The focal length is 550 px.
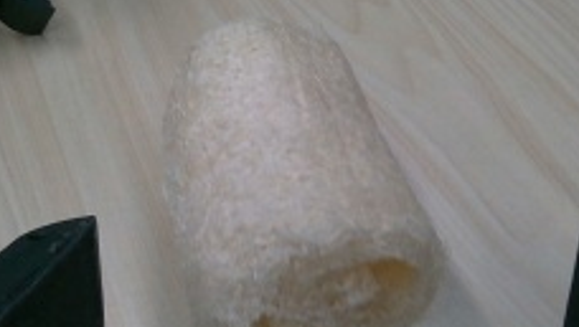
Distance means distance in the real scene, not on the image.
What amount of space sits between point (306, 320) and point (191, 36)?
0.154 meters

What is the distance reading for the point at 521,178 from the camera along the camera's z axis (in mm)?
194

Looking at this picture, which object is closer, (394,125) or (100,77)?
(394,125)

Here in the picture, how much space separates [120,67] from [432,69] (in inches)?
5.11

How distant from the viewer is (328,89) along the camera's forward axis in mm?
148

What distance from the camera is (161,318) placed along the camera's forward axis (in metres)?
0.166

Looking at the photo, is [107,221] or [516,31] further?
[516,31]

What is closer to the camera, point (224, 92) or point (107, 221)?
point (224, 92)

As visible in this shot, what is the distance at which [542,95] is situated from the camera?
21.8cm

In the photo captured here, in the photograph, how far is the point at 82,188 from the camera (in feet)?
0.648

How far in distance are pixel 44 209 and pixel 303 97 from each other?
0.356 feet

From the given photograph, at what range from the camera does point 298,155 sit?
0.129 meters

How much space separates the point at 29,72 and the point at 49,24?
31 mm

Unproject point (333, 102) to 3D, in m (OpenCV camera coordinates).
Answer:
(0.011, -0.015, 0.144)

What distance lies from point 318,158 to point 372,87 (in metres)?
0.102

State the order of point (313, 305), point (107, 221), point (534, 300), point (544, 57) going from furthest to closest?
point (544, 57)
point (107, 221)
point (534, 300)
point (313, 305)

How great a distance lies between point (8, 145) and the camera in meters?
0.211

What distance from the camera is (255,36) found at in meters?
0.152

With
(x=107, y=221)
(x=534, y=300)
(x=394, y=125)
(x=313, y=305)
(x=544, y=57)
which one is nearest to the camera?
(x=313, y=305)

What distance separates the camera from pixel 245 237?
0.389 feet

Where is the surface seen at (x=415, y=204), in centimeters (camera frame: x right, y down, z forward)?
(2.9, 1.0, 12.9)

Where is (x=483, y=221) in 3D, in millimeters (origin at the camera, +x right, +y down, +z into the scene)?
(64, 20, 184)
